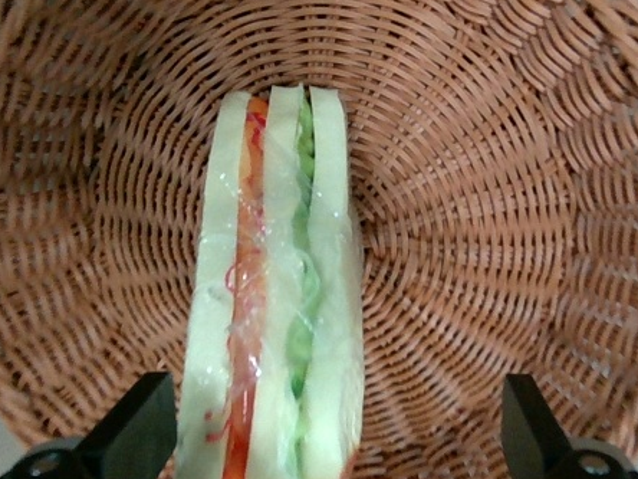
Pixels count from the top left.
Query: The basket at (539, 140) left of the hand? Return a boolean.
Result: false
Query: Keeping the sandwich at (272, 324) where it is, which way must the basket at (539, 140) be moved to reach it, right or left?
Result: left
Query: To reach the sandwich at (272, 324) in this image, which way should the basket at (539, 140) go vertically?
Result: down
